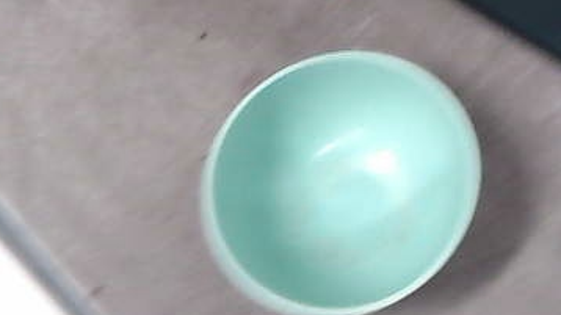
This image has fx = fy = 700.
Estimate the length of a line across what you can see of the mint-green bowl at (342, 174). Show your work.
Real size ≈ 12.8 cm
Opposite edges: (211, 249), (469, 121)
Apparent size = √((469 − 211)² + (249 − 121)²) = 288 px
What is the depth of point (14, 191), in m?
0.42
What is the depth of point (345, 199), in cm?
36.2
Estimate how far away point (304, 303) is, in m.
0.32
